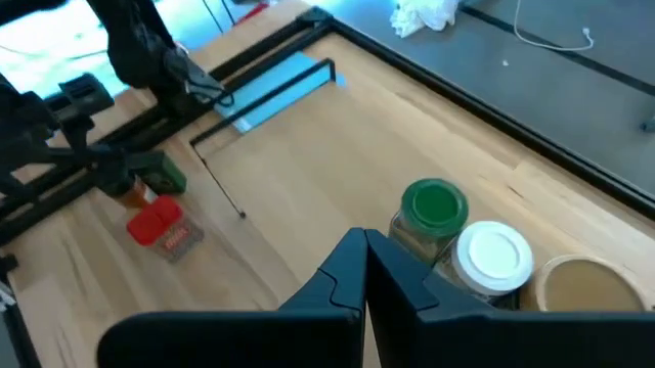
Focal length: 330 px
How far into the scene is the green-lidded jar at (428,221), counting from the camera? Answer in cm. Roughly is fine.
about 22 cm
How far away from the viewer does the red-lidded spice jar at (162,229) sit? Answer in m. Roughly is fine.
about 0.42 m
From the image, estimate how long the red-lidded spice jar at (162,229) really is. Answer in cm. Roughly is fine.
about 9 cm
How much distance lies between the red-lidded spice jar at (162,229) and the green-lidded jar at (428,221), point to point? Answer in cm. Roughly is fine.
about 35 cm
